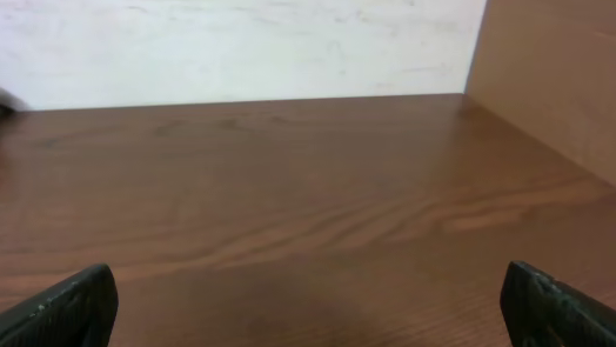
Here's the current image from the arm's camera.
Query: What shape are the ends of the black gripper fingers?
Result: They taper to blunt, rounded tips.
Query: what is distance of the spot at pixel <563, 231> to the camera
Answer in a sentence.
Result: In this image, the depth of the spot at pixel <563, 231> is roughly 37 cm.
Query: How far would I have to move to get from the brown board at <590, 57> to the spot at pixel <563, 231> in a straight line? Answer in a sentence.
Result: In the real scene, the brown board at <590, 57> and the spot at pixel <563, 231> are separated by 23 cm, point to point.
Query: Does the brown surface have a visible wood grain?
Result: Yes, streaks of wood grain run across it.
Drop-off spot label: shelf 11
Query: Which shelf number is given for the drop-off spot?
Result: Shelf 11
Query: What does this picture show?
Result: A bare brown wood-grain surface with a pale wall behind it, a tan panel on the right, and two black gripper fingers at the bottom corners.
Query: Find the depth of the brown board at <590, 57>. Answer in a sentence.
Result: The z-distance from the camera to the brown board at <590, 57> is 45 cm.
